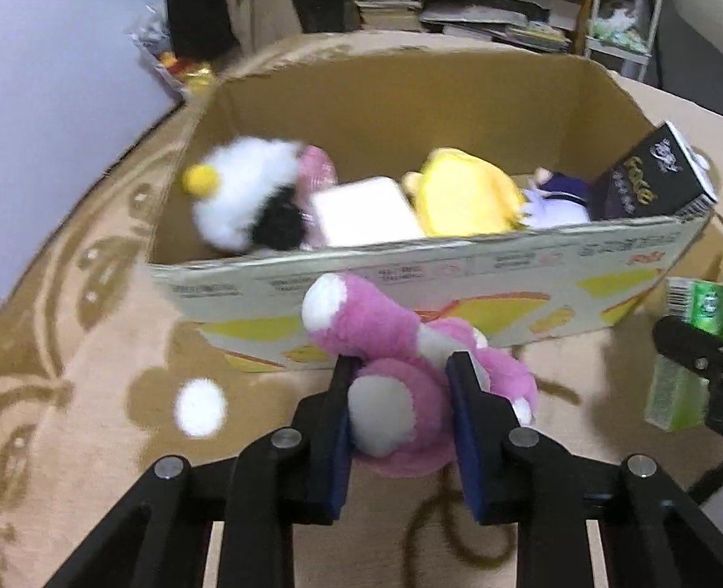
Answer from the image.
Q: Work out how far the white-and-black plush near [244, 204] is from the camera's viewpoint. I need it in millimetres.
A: Roughly 175 mm from the viewpoint.
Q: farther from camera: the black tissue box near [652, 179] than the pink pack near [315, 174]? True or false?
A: False.
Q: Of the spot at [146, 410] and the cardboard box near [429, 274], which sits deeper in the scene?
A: Farther: the spot at [146, 410]
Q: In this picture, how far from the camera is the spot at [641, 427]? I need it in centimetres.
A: Roughly 17.8 cm from the viewpoint.
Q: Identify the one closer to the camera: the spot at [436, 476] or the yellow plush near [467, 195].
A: The spot at [436, 476].
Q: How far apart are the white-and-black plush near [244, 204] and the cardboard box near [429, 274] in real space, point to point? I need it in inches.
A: Somewhere around 3.7 in.
